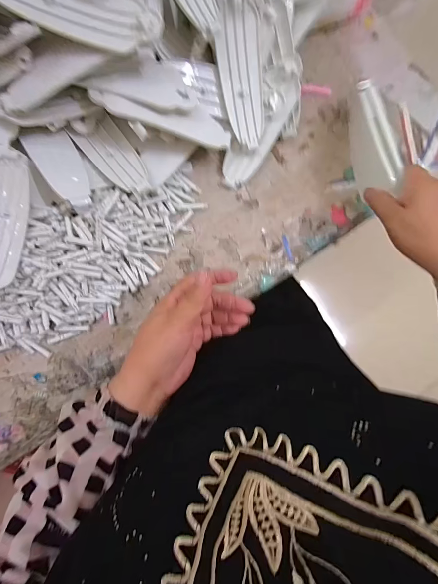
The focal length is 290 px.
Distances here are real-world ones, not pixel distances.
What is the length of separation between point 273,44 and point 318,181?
6.71 inches

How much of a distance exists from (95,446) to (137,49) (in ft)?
1.170

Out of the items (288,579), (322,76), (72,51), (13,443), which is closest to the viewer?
(288,579)

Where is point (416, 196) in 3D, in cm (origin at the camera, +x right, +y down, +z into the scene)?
(19.8, -9.7, 30.5)

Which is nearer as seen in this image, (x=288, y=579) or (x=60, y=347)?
(x=288, y=579)

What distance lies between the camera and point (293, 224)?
0.383m

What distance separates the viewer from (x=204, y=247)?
37.0cm

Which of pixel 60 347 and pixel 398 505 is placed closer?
pixel 398 505

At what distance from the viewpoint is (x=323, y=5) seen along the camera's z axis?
353mm

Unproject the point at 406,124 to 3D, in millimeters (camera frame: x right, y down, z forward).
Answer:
(257, -231, 414)

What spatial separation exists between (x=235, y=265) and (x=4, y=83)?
0.306 m

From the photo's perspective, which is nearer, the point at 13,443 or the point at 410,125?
the point at 13,443

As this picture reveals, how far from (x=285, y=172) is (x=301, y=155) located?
0.034 meters

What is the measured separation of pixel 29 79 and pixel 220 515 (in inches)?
15.77

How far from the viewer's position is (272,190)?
0.387 meters

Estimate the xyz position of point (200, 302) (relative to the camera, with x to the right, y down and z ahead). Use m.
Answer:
(-0.018, 0.009, 0.261)

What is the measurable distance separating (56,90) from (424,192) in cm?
38.5

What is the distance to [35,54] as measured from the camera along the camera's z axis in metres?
0.271

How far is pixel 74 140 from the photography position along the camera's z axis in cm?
33.4

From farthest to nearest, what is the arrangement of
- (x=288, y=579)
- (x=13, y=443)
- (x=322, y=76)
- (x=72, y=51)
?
(x=322, y=76) → (x=13, y=443) → (x=72, y=51) → (x=288, y=579)

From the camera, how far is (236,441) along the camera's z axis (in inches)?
7.86

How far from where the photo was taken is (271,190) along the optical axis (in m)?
0.387

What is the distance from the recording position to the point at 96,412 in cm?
24.3
